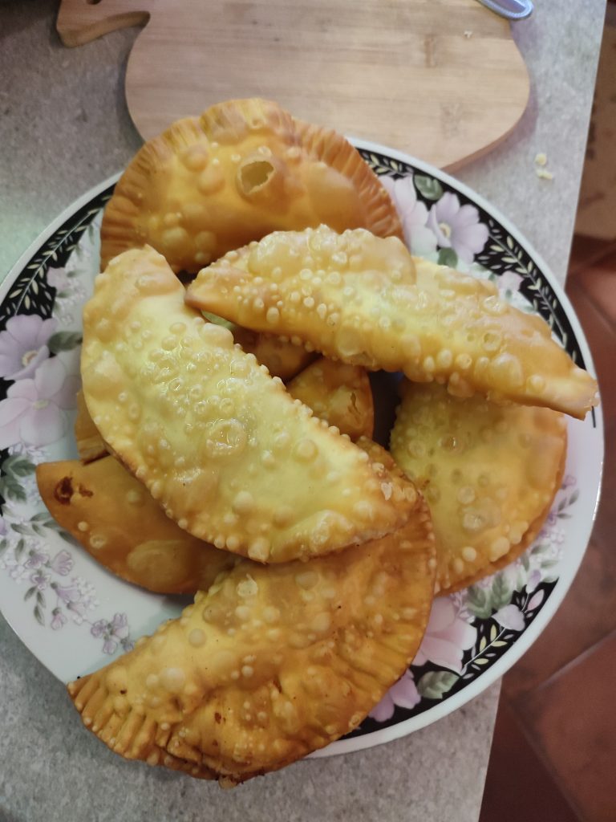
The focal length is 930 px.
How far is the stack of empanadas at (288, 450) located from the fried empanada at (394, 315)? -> about 6.9 centimeters
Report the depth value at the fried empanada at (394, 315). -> about 36.9 centimeters
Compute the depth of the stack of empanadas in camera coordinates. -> about 35.2 centimeters
